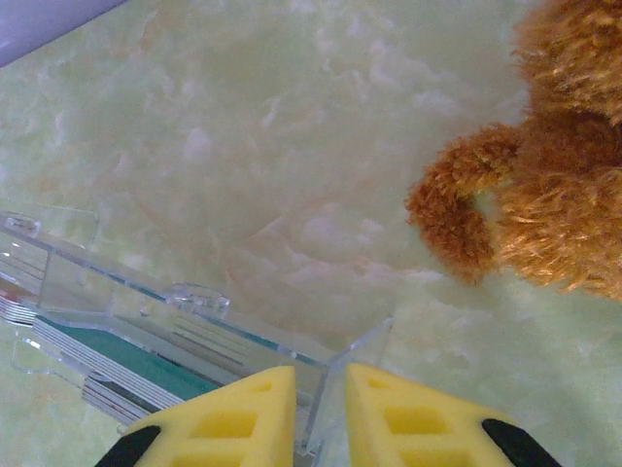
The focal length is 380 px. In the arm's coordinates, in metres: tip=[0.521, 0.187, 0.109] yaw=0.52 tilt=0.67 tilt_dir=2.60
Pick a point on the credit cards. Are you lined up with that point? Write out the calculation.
Credit cards: pixel (116, 356)
Where the gripper would land if lowered vertically: (391, 335)
Offset right in the picture ≈ -0.058 m
Offset up in the picture ≈ 0.006 m, ignoring height (the point only appears below the landing spot because of the viewpoint)
Picture right, in the arm's axes = (cos(yaw), sin(yaw)) = (cos(0.52), sin(0.52)) = (0.868, 0.497)
Picture up, in the arm's axes = (-sin(yaw), cos(yaw)) = (-0.497, 0.868)
Move = offset right · picture right + offset up · picture up = -0.058 · (0.868, 0.497) + 0.006 · (-0.497, 0.868) = (-0.053, -0.024) m
New position = tip + move = (0.521, 0.187) + (-0.053, -0.024) = (0.468, 0.163) m
Length of the move = √((-0.053)² + (-0.024)²) = 0.058 m
Lined up (within 0.02 m)? 0.058 ≥ 0.02, so no
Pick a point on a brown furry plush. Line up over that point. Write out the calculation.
Brown furry plush: pixel (545, 165)
Where the gripper would land if lowered vertically: (391, 335)
Offset right in the picture ≈ 0.055 m
Offset up in the picture ≈ 0.052 m
Picture right, in the arm's axes = (cos(yaw), sin(yaw)) = (cos(0.52), sin(0.52)) = (0.868, 0.497)
Picture up, in the arm's axes = (-sin(yaw), cos(yaw)) = (-0.497, 0.868)
Move = offset right · picture right + offset up · picture up = 0.055 · (0.868, 0.497) + 0.052 · (-0.497, 0.868) = (0.022, 0.072) m
New position = tip + move = (0.521, 0.187) + (0.022, 0.072) = (0.543, 0.259) m
Length of the move = √(0.022² + 0.072²) = 0.075 m
Lined up to begin with (within 0.02 m)? 0.075 ≥ 0.02, so no
